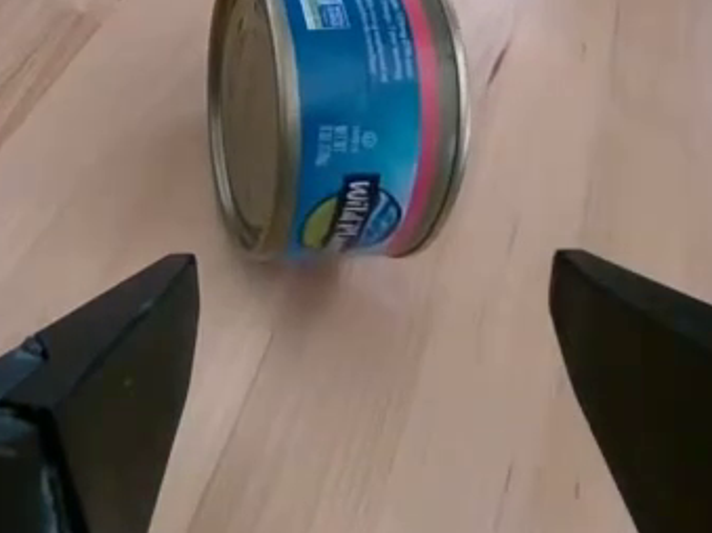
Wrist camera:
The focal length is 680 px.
- the tin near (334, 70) approach depth from fingertips: 5cm
